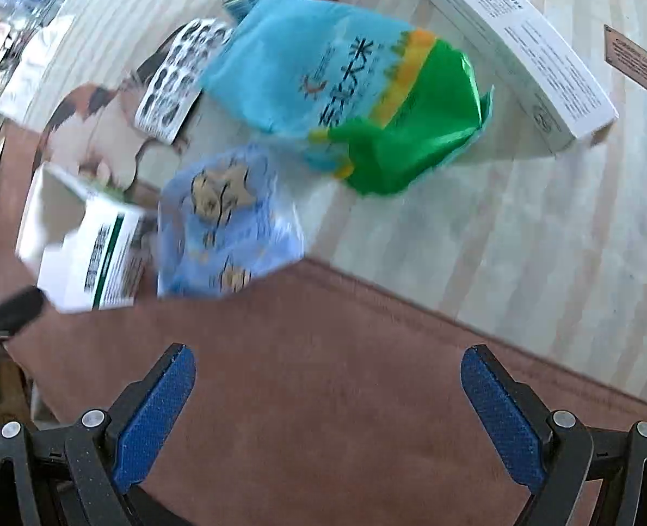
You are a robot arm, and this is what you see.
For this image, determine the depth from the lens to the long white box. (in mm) Around 166 mm
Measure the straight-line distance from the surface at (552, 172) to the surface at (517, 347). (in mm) Around 123 mm
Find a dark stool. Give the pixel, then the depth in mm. No dark stool in this image
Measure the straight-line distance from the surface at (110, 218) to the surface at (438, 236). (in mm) Around 229 mm
